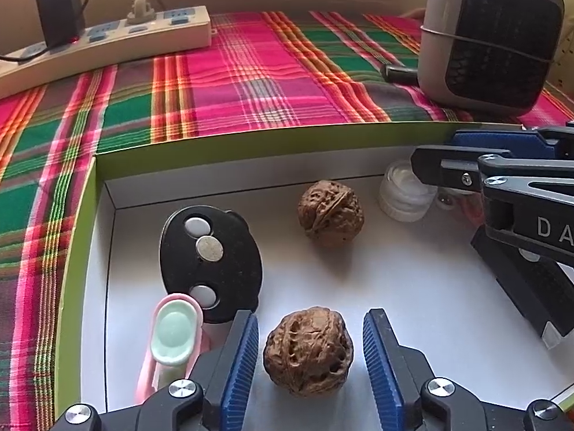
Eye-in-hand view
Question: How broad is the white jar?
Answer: Just about 2.8cm.

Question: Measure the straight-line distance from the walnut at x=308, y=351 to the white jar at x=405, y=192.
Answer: Estimated: 9.2cm.

